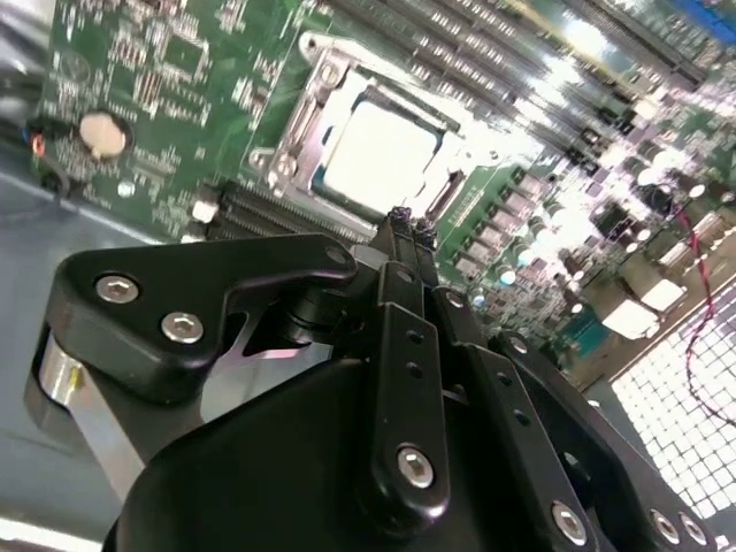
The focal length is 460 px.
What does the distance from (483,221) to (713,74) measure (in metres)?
0.11

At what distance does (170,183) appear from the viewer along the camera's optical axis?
0.729 feet

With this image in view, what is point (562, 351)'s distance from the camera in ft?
0.89

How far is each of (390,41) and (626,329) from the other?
17.8cm

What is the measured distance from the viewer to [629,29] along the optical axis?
177 mm

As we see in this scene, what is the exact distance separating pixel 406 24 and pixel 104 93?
135 millimetres

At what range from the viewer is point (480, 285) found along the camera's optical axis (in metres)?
0.25

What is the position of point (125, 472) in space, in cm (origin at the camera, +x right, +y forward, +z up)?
(-3.4, 6.5, -2.8)

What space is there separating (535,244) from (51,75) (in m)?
0.24

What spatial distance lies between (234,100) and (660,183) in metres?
0.20

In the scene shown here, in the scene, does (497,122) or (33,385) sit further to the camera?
(497,122)

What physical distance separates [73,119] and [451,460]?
0.22 m

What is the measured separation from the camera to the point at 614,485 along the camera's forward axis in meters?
0.08

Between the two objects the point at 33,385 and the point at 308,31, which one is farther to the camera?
the point at 308,31

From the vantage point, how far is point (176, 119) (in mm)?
205

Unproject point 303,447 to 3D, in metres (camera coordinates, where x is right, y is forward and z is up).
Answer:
(-0.009, 0.066, -0.025)

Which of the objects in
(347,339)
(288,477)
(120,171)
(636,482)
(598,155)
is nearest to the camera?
(288,477)

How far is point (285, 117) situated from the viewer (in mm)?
204

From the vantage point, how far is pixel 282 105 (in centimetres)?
20.1

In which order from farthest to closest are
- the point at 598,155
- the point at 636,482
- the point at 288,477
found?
the point at 598,155 > the point at 636,482 > the point at 288,477

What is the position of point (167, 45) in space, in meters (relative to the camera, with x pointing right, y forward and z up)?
(-0.083, 0.189, 0.095)

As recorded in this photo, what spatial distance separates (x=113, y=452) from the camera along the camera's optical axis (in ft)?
0.22

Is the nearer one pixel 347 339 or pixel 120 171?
pixel 347 339
